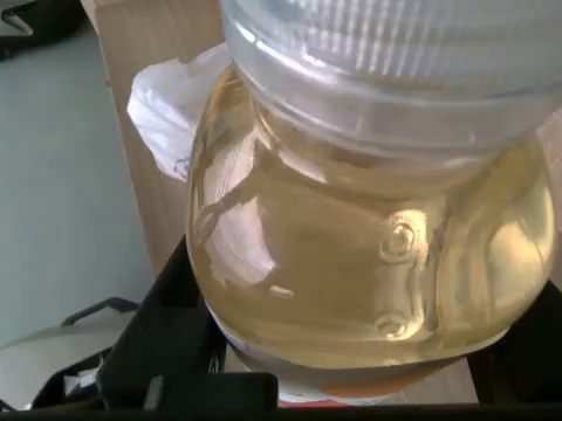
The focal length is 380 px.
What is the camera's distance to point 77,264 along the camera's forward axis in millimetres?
1266

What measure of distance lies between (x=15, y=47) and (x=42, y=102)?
1.067 ft

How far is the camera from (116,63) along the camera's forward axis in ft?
2.178

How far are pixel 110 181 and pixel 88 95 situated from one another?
1.636 ft

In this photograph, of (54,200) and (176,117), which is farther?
(54,200)

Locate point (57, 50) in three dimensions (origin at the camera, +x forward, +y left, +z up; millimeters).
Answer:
(1820, 1037, 746)

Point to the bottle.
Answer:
(369,269)

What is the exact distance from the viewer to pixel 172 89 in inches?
20.20

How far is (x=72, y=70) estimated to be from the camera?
1.748m

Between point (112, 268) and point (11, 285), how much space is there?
1.036 ft

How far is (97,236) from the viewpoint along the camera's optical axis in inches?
51.66

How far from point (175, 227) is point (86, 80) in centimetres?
156.0

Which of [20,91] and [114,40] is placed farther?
[20,91]

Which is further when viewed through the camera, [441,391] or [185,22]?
[185,22]

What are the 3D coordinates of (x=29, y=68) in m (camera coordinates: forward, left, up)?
(1.763, 1.128, 0.641)

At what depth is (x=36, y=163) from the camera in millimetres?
1481

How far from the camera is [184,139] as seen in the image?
46.4 centimetres

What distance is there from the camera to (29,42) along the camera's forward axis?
1.737 m
